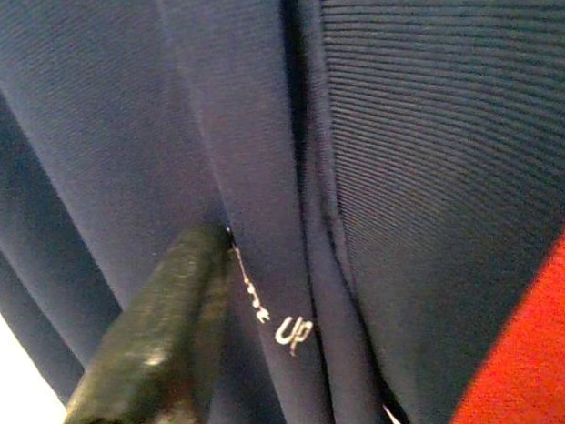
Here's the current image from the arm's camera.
Looking at this photo, what's the depth of pixel (343, 302), in cm? Return JSON.
Answer:
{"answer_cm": 9.9}
what's the real distance pixel (292, 238) to pixel (64, 65)
(in cm) Return JSON.
Answer:
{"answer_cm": 6.7}
Depth-wise, how much farther is pixel (324, 267) than pixel (374, 170), in cm? Return JSON.
Answer:
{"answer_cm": 2.1}
How far off is pixel (292, 238) from whoever took this picture, in cm? Return JSON.
Answer:
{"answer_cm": 8.9}
From the camera, how far is pixel (375, 381), in cm? Return JSON.
Answer:
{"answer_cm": 11.8}
What is the distance between pixel (324, 267) and pixel (126, 95), measured point to point, in cm? Return JSON.
Answer:
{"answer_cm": 6.3}
Not the pixel distance, the real one: how far is pixel (343, 302) from pixel (375, 381), in cm? Return JSON.
Answer:
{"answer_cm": 3.9}
In this picture, how far from the camera is pixel (64, 65), in cm? Return JSON.
Answer:
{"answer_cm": 8.6}
